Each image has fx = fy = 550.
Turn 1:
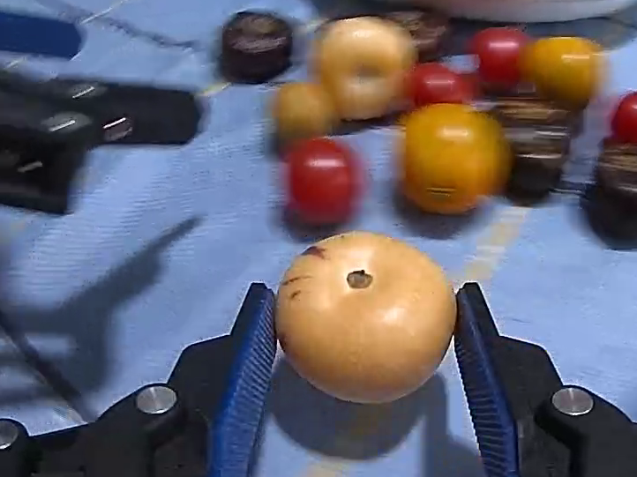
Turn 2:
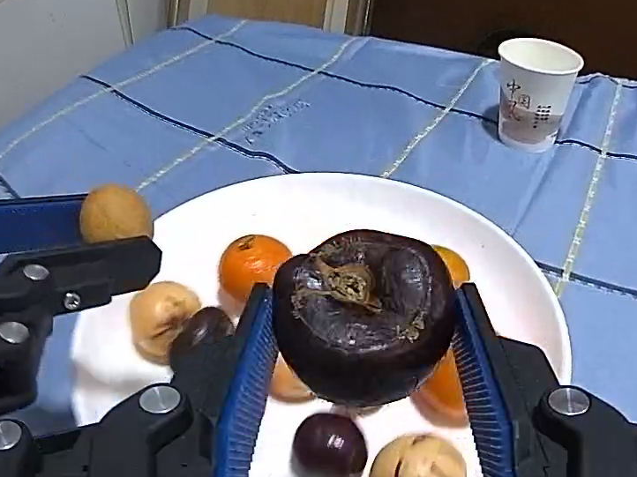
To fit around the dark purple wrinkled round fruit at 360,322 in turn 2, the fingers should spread 3.8 cm.
